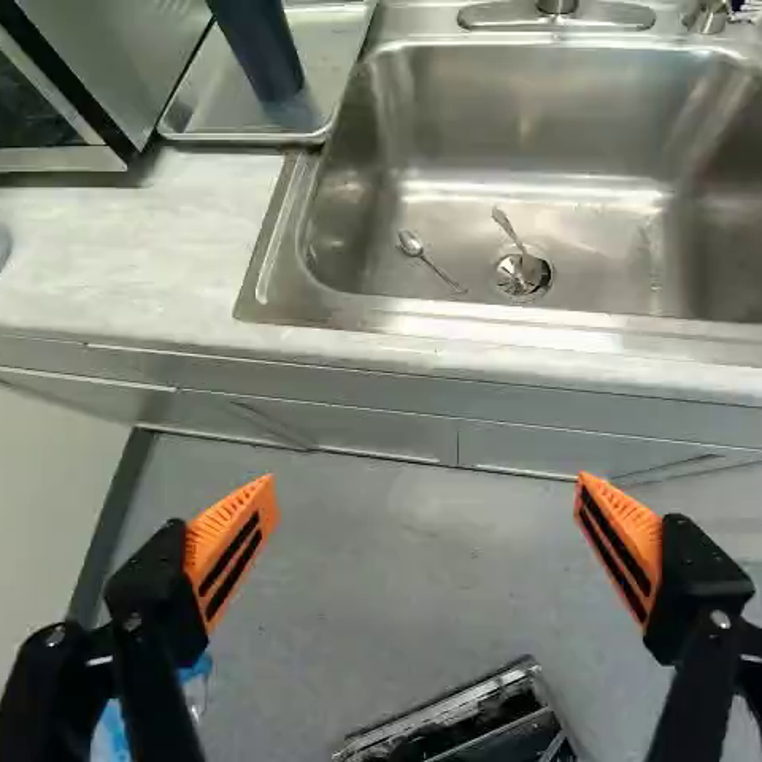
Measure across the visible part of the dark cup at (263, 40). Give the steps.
Real span ≈ 7.2 cm
Edges: (235, 55), (289, 28)
Span in pixels = sqrt((289 - 235)^2 + (55 - 28)^2) = 60 px
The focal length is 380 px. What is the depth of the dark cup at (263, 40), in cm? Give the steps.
Distance = focal length * real span / span in pixels = 380 * 7.2 / 60 = 45.6 cm
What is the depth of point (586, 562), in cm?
107.8
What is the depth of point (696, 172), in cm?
57.7
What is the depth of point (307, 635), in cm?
108.5
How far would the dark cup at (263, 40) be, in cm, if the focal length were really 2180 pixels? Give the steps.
Distance = focal length * real span / span in pixels = 2180 * 7.2 / 60 = 261.6 cm
